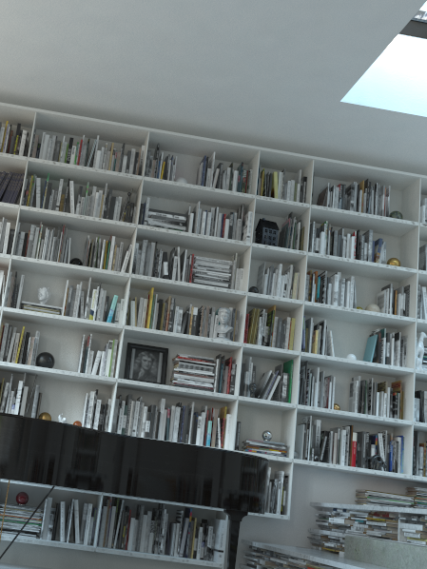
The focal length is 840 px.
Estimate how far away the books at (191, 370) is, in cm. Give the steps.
Edges: (173, 370), (212, 372)
True size ≈ 27.3 cm
Apparent size = √((212 - 173)² + (372 - 370)²) = 39 px
Depth = focal length × true size / apparent size = 840 × 27.3 / 39 = 588.0 cm
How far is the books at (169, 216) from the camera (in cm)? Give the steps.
Edges: (148, 214), (186, 220)
True size ≈ 29.2 cm
Apparent size = √((186 - 148)² + (220 - 214)²) = 38 px
Depth = focal length × true size / apparent size = 840 × 29.2 / 38 = 645.5 cm
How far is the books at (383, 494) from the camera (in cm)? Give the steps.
Edges: (355, 495), (411, 496)
True size ≈ 39.0 cm
Apparent size = √((411 - 355)² + (496 - 495)²) = 56 px
Depth = focal length × true size / apparent size = 840 × 39.0 / 56 = 585.0 cm
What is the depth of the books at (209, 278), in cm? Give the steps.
Edges: (193, 278), (230, 278)
True size ≈ 27.6 cm
Apparent size = 230 - 193 = 37 px
Depth = focal length × true size / apparent size = 840 × 27.6 / 37 = 626.6 cm
